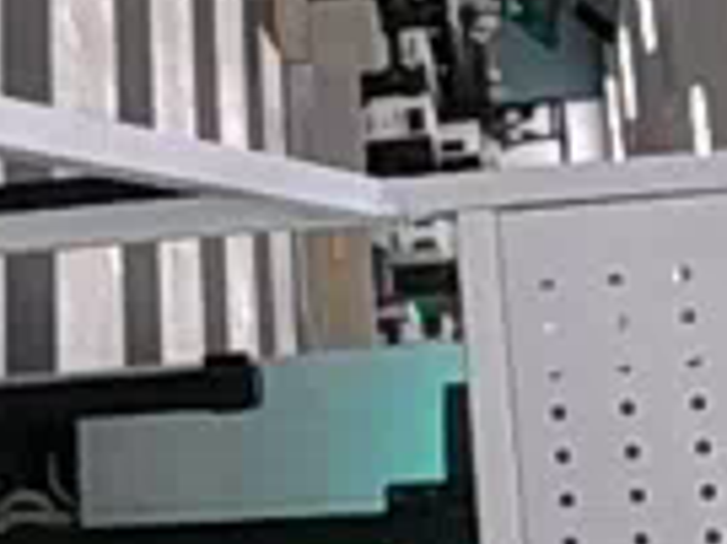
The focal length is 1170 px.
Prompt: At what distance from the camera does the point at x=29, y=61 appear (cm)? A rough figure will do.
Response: 321 centimeters.

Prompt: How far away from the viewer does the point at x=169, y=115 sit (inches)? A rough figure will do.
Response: 178 inches.

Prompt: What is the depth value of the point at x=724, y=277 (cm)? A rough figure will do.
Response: 45 centimeters.

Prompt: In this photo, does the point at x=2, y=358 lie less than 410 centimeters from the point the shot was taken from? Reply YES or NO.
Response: YES.

